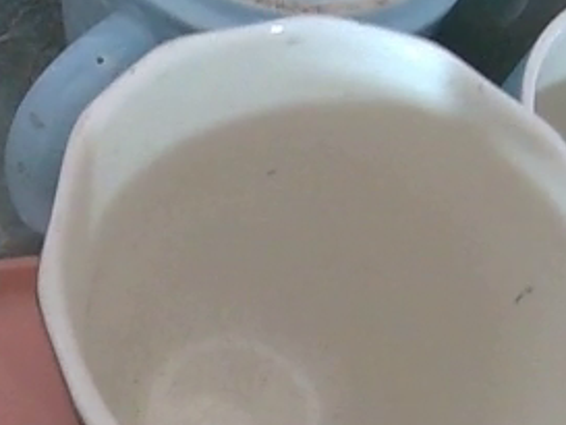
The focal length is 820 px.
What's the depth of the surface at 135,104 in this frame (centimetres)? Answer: 12.0 centimetres
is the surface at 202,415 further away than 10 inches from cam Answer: no
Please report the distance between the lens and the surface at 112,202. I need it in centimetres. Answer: 12.9 centimetres
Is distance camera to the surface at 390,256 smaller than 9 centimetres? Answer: no
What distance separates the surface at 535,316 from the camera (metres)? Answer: 0.131 metres
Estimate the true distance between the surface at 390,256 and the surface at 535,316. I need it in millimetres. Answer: 35 millimetres
